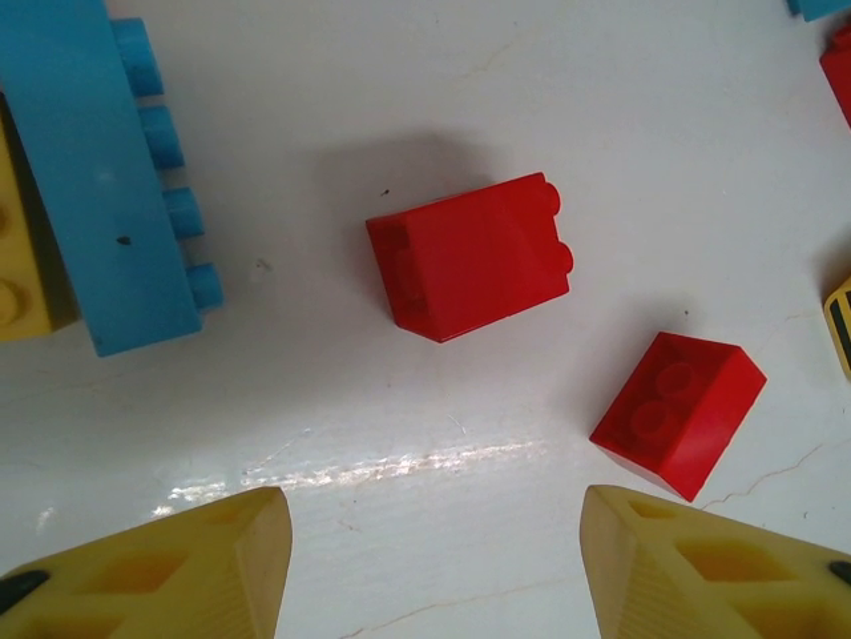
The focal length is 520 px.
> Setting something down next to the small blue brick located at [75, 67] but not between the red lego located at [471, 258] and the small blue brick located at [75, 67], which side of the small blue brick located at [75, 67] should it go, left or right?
Left.
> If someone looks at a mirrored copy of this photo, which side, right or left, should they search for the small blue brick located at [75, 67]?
Right.
